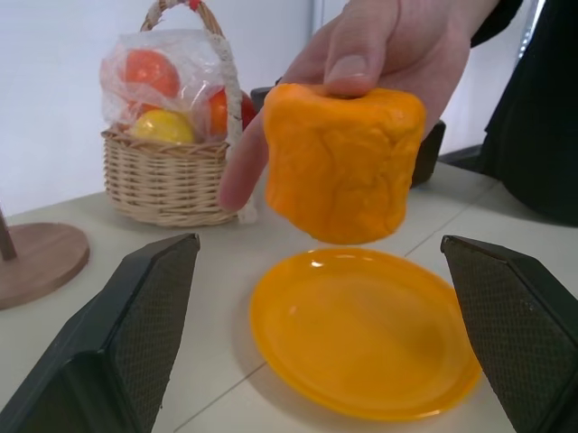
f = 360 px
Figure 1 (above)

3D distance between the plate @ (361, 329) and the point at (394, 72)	21.9 cm.
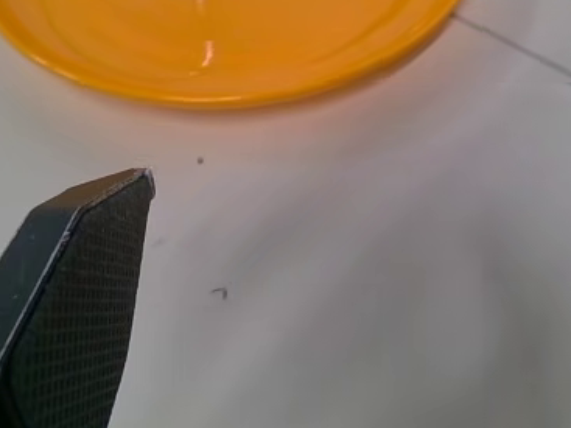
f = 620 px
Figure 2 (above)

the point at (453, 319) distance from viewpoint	16.8 cm.
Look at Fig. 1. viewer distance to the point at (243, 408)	24.5 cm.
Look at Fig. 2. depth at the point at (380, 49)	21.8 cm.
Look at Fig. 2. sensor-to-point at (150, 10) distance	24.1 cm.
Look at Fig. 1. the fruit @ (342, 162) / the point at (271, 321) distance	22.1 cm.
